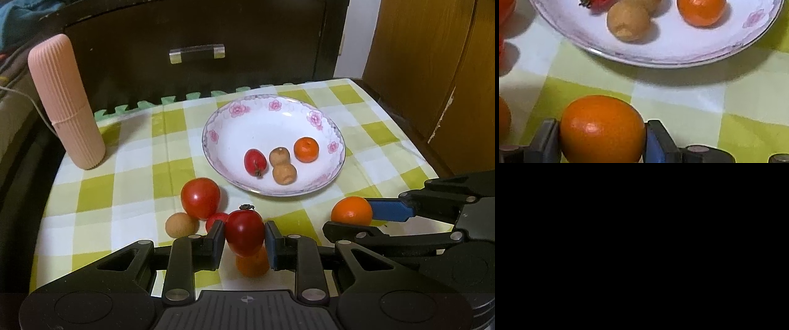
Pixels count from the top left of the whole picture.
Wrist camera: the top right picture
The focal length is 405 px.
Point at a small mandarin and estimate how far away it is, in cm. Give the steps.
Location: (701, 1)
Opposite edges: (675, 3), (727, 3)
Span in the image = 727 - 675 = 52 px
Physical span ≈ 3.5 cm
Distance from the camera = focal length * physical span / span in the image = 405 * 3.5 / 52 = 27.3 cm
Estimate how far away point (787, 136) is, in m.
0.221
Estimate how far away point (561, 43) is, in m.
0.272
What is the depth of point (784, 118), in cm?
22.8
